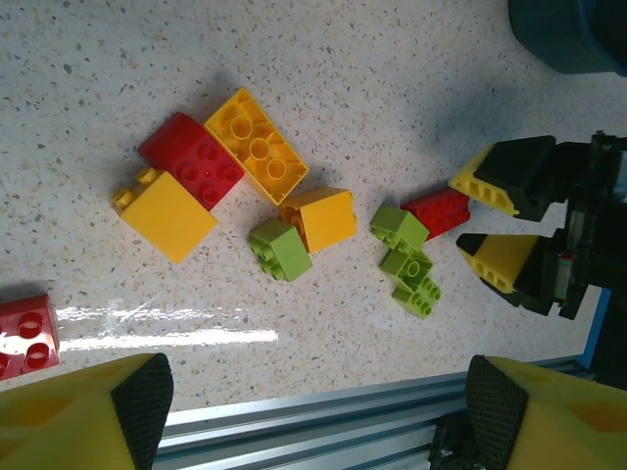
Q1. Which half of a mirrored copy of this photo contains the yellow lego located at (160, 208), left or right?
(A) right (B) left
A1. A

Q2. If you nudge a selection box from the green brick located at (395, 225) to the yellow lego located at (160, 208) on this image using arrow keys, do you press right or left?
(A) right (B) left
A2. B

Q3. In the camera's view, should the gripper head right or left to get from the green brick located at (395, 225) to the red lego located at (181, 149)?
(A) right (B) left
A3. B

